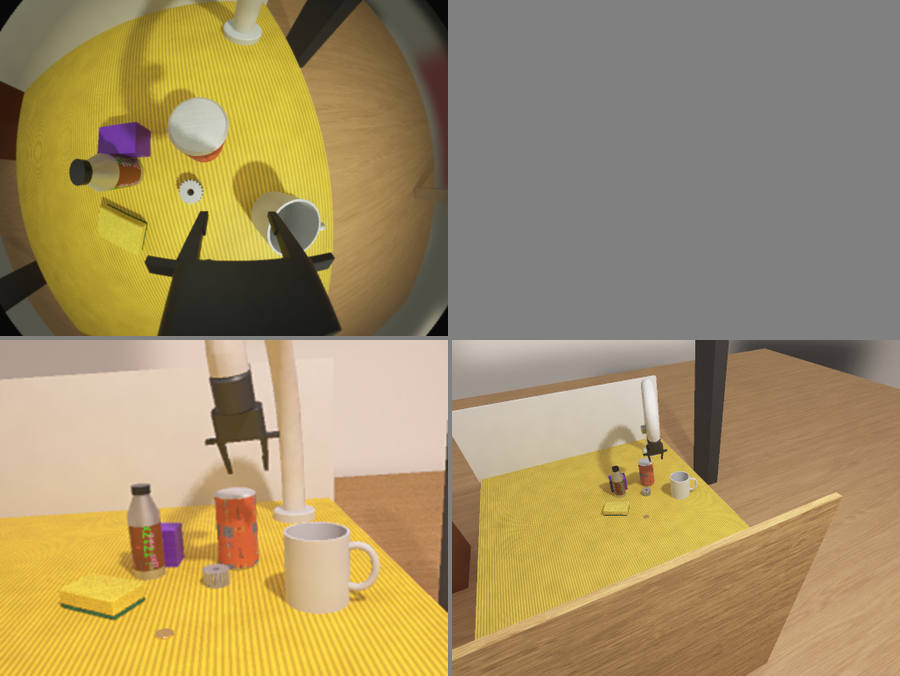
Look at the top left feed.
Distance of the can located at (198,129) from camera < 3.8in?
=> No
Seen from the camera, which is farther off, the bottle located at (107,172) or the mug located at (290,214)?
=> mug
Which is closer to the camera if you compare the gear located at (195,187) and the block located at (125,141)?
=> block
depth of the sponge located at (121,228)
Measure in inches. Number only.
=> 9.5
Report the depth value at the point at (244,47). Measure in inches. Number only.
=> 11.6
What's the camera depth reading for the point at (297,122) in inches? Number only.
=> 11.7
Find the depth of the point at (401,143). Measure in inches. Number only.
=> 44.6
